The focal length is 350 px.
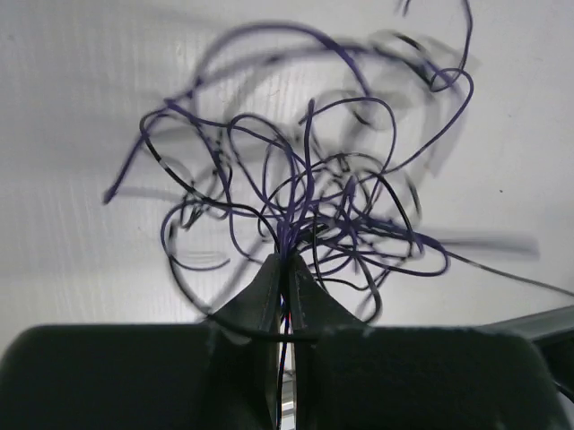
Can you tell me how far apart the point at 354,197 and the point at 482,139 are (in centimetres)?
12.0

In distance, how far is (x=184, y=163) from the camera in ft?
0.639

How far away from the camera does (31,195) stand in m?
0.173

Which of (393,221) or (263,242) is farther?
(393,221)

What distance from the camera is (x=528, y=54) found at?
0.843ft

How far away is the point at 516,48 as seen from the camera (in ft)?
0.821

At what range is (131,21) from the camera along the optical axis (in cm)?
15.9

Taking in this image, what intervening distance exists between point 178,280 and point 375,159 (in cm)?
15.4

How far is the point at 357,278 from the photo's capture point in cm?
28.3

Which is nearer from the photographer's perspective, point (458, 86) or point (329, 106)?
point (329, 106)

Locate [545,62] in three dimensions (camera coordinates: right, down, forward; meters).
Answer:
(0.196, -0.121, 0.266)

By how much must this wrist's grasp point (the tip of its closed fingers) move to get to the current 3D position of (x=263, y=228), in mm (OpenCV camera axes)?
(-15, -12, 81)

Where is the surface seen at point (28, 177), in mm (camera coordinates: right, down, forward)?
(-127, -21, 169)

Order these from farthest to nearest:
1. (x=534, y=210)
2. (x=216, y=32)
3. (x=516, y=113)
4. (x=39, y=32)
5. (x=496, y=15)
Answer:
(x=534, y=210), (x=516, y=113), (x=496, y=15), (x=216, y=32), (x=39, y=32)

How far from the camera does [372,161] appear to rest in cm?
24.2

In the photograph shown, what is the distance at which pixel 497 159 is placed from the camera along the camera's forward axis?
0.290 m

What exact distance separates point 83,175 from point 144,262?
0.198ft

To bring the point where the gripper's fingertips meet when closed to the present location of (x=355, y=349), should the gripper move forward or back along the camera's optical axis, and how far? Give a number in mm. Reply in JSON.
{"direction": "back", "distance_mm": 117}

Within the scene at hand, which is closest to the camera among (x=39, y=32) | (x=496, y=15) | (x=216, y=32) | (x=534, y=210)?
(x=39, y=32)

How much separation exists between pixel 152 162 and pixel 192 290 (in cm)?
8.8

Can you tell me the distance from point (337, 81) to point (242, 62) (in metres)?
0.059

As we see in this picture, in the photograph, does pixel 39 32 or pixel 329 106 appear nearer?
pixel 39 32

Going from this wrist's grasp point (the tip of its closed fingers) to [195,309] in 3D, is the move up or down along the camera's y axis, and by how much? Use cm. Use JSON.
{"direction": "down", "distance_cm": 4.3}

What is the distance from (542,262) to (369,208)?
0.267m

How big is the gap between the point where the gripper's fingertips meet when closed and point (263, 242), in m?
0.087

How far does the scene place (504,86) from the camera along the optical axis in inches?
10.26

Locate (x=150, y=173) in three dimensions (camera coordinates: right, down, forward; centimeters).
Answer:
(-7.5, -2.6, 19.0)
